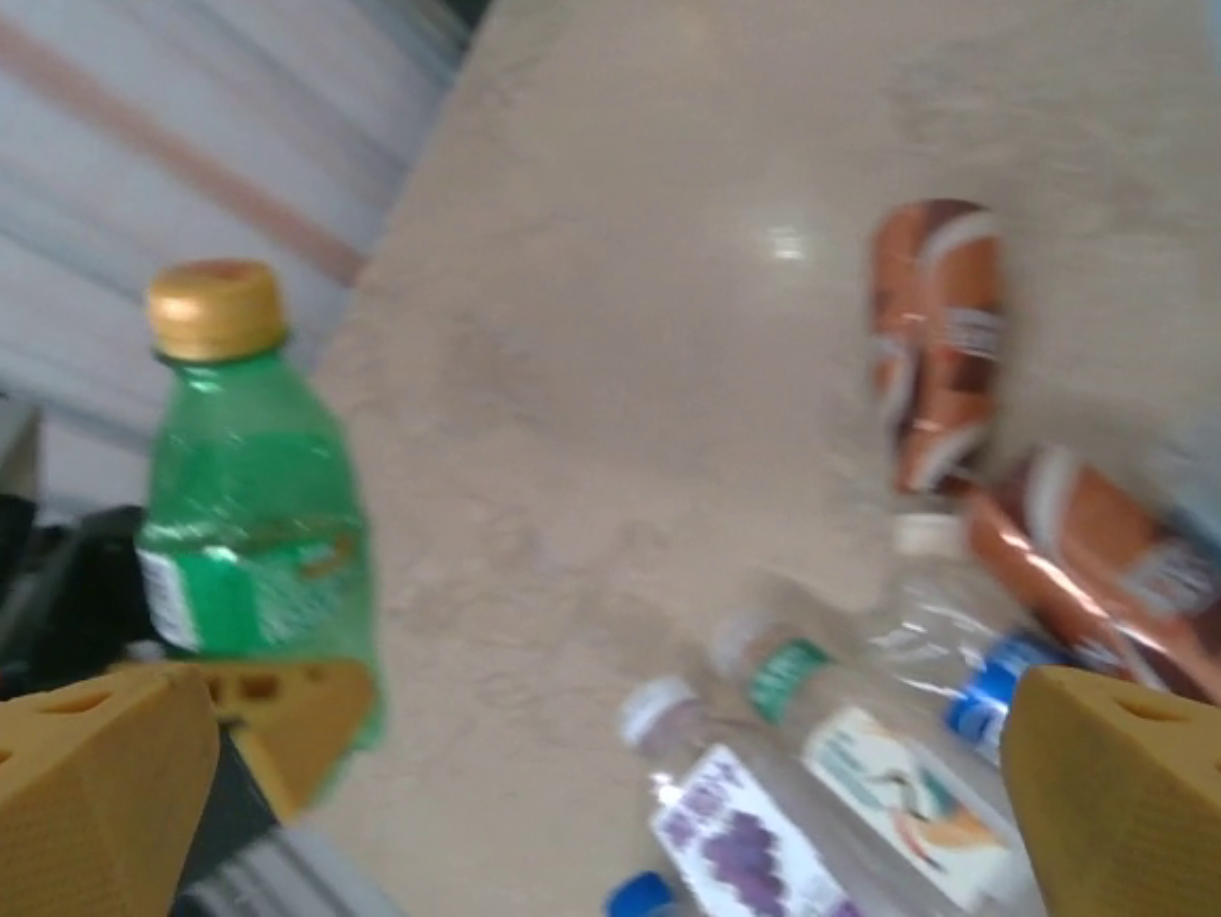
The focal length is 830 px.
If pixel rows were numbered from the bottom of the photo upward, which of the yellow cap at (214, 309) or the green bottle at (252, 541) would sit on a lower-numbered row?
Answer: the green bottle
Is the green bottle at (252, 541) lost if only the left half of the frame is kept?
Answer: no
